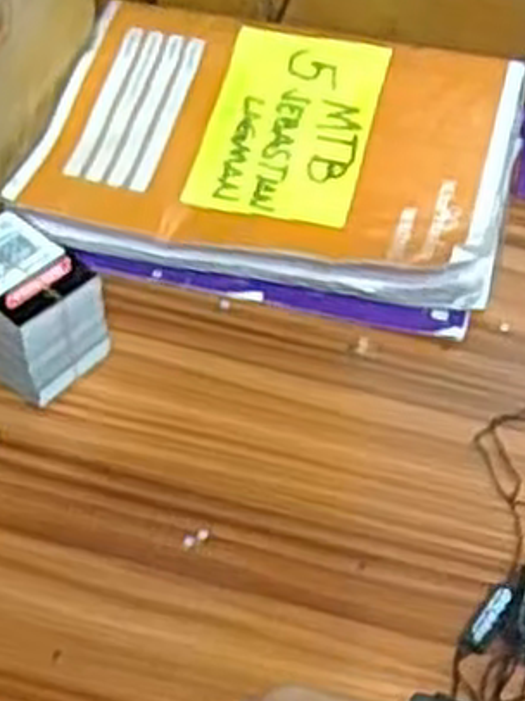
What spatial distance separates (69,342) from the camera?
49.8 centimetres

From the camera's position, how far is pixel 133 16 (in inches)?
24.46

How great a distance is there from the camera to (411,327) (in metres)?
0.528

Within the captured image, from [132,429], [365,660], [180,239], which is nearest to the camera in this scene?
[365,660]

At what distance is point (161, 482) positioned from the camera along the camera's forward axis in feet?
1.584

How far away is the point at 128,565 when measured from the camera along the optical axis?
1.508ft

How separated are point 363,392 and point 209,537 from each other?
89 millimetres

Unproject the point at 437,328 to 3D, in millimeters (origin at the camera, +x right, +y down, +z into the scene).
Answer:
(73, -9, 525)

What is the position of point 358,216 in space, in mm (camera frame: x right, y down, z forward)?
(42, -58, 553)

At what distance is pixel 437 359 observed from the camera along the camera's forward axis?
20.36 inches

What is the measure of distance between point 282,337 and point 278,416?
1.63 inches

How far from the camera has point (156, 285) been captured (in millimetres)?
542

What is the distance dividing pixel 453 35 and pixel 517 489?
232mm

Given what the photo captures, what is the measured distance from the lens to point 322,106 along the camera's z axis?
1.926ft

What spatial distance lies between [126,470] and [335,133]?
7.47 inches

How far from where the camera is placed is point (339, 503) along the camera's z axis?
477 mm

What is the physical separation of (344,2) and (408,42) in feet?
0.114

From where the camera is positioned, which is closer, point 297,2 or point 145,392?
point 145,392

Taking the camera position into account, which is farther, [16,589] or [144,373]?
[144,373]

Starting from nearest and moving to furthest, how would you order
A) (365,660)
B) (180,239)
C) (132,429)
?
(365,660) < (132,429) < (180,239)

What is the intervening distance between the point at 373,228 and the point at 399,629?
0.604 feet

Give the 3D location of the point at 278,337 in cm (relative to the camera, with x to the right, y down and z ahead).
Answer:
(0.7, -0.5, 52.9)

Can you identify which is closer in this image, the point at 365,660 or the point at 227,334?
the point at 365,660
